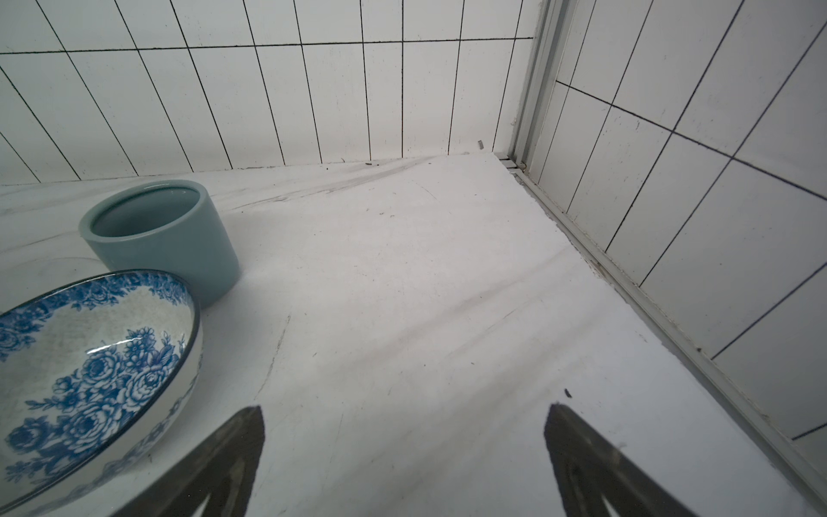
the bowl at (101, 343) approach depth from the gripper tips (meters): 0.08
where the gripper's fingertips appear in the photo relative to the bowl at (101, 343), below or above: below
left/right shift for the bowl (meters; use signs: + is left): +0.20
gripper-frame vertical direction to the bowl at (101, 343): down
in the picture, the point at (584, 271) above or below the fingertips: above
